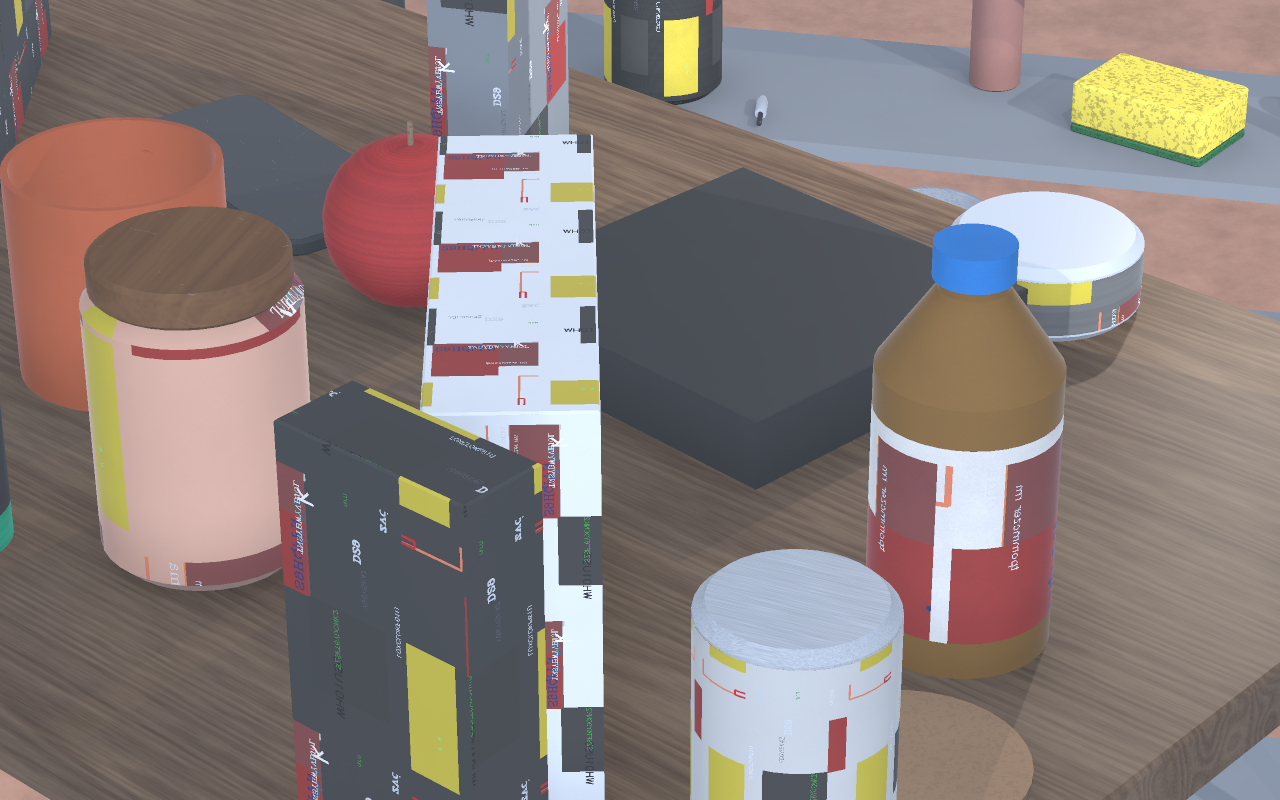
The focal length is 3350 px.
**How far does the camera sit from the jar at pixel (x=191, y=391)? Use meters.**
Approx. 1.22 meters.

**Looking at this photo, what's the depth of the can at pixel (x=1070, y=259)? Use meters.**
Approx. 1.44 meters.

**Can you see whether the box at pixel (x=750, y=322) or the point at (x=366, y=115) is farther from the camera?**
The point at (x=366, y=115).

